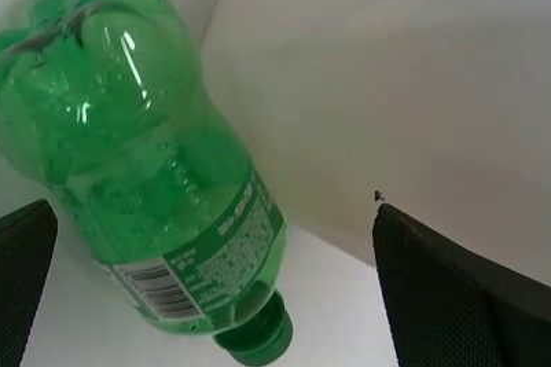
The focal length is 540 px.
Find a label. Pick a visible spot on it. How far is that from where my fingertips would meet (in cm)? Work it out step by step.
Where the fingertips would meet: pixel (211, 216), depth ≈ 14.9 cm
Label: pixel (195, 279), depth ≈ 15.8 cm
Ahead = object depth - fingertip depth = 15.8 - 14.9 = 0.9 cm
Right of the fingertips ≈ -0.5 cm
Down from the fingertips ≈ 1.9 cm
Distance = √(ahead² + right² + down²) = √(0.9² + (-0.5)² + 1.9²) = 2.2 cm
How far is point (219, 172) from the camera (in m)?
0.16
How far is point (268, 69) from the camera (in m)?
0.18
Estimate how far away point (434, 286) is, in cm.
10.5
